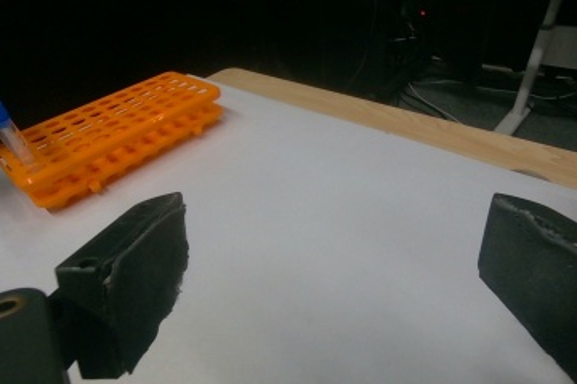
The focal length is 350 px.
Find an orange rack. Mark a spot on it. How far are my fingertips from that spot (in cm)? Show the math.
Where the fingertips would meet: at (324, 211), depth ≈ 11.2 cm
Orange rack: at (88, 144), depth ≈ 36.8 cm
Ahead = object depth − fingertip depth = 36.8 − 11.2 = 25.6 cm
Right of the fingertips ≈ -23.0 cm
Down from the fingertips ≈ -5.6 cm
Total distance = √(ahead² + right² + down²) = √(25.6² + (-23.0)² + (-5.6)²) = 34.9 cm
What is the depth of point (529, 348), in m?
0.213
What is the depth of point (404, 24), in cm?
175.3
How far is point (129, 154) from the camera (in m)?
0.395
